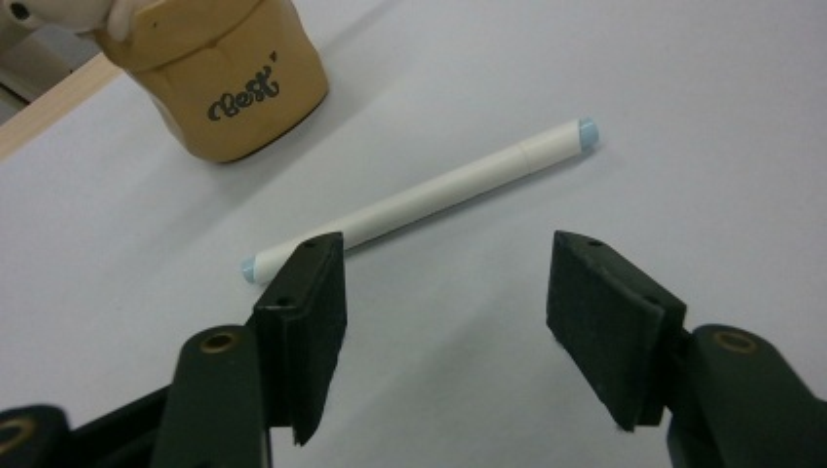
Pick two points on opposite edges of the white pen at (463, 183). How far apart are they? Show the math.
Actual size ≈ 14.3 cm
Edges: (245, 273), (595, 129)
Apparent size = √((595 - 245)² + (273 - 129)²) = 378 px
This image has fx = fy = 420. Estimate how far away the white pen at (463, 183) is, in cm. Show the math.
Depth = focal length × actual size / apparent size = 420 × 14.3 / 378 = 15.9 cm
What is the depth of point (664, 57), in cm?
17.2
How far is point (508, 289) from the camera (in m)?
0.145
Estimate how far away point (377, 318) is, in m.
0.153
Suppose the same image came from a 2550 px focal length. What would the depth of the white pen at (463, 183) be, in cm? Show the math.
Depth = focal length × actual size / apparent size = 2550 × 14.3 / 378 = 96.5 cm
